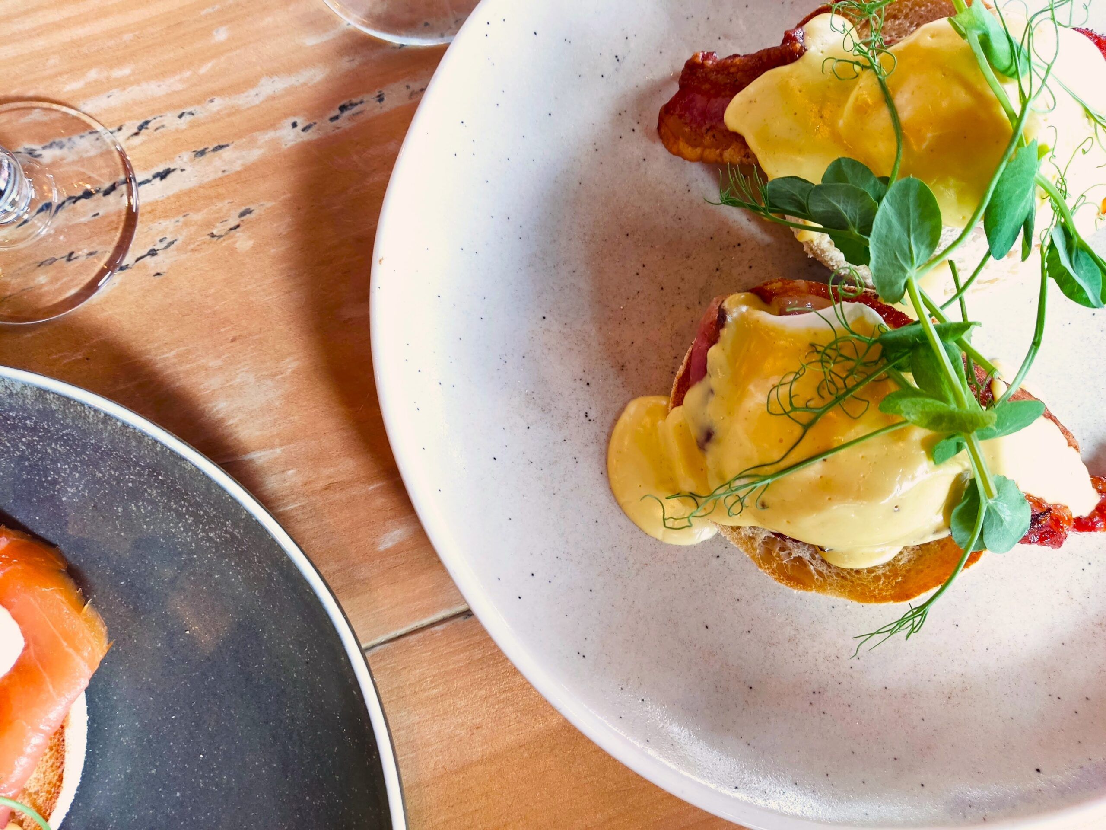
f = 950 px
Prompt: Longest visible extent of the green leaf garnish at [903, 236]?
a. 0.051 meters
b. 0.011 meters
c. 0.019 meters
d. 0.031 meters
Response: d.

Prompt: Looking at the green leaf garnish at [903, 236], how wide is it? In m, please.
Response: 0.017 meters

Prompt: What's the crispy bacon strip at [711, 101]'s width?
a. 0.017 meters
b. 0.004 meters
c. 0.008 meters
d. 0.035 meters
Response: d.

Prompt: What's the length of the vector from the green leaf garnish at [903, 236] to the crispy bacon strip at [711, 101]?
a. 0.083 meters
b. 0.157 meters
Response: a.

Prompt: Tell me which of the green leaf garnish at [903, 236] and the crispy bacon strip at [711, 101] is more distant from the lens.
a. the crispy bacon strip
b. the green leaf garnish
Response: a.

